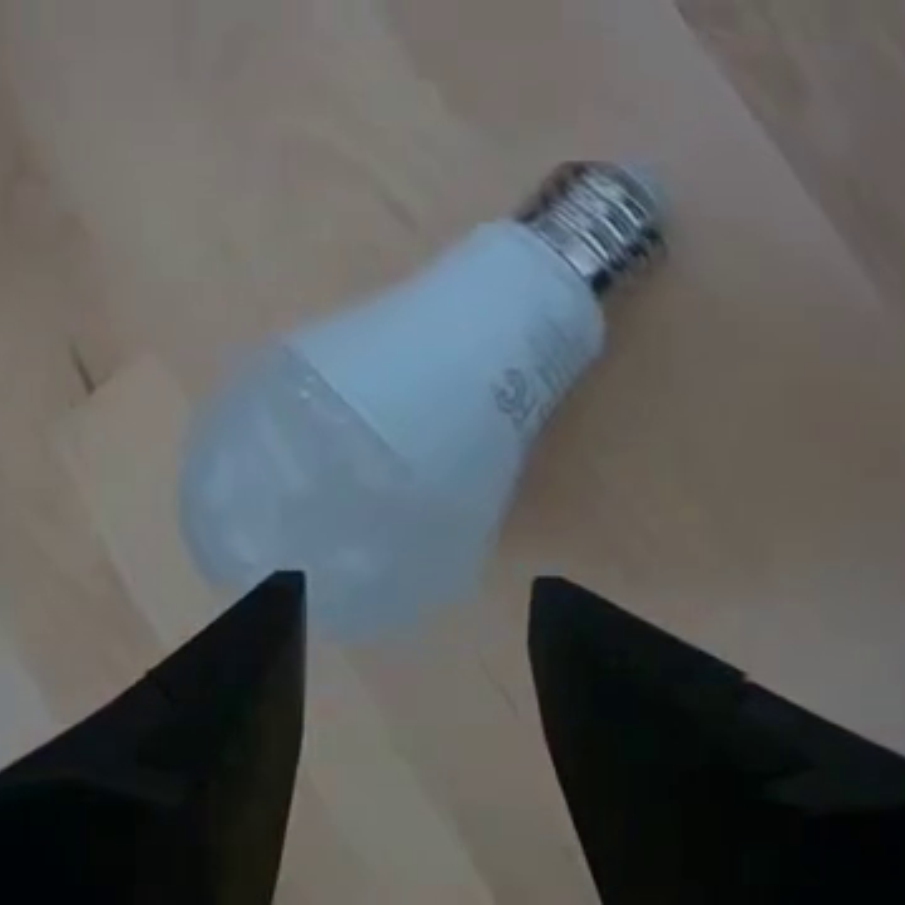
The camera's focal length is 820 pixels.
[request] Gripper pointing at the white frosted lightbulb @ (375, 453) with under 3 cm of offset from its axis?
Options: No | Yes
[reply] Yes
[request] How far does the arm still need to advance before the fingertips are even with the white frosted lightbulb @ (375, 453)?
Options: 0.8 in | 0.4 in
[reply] 0.8 in
